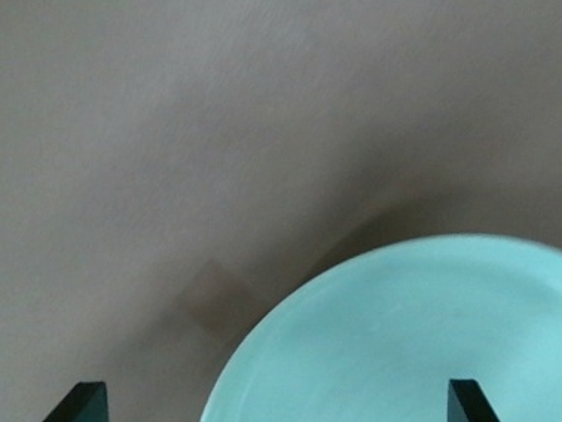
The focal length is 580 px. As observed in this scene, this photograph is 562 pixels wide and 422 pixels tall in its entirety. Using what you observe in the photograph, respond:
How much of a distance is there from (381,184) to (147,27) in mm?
100

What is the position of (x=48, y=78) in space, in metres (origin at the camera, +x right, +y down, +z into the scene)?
(-0.081, -0.047, 0.203)

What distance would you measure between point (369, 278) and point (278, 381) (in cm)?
5.0

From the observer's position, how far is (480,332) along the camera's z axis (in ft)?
0.686

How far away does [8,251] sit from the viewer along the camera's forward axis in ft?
0.701

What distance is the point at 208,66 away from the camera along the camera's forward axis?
20.2 cm

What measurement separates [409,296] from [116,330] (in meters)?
0.108

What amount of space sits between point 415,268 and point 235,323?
0.227 feet

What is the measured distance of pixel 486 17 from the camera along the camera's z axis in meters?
0.197

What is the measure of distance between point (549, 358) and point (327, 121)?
0.392 ft

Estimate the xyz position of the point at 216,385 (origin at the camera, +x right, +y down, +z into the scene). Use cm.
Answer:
(-2.2, 5.9, 20.1)

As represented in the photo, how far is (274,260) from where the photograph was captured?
0.213 metres

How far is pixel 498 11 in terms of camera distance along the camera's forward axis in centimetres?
19.7

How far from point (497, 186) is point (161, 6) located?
0.137 meters

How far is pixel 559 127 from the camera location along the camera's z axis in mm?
203

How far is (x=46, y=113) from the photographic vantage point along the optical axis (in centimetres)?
20.5

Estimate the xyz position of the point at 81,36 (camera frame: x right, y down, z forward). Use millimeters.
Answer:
(-70, -61, 201)

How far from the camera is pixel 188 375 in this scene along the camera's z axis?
0.221m
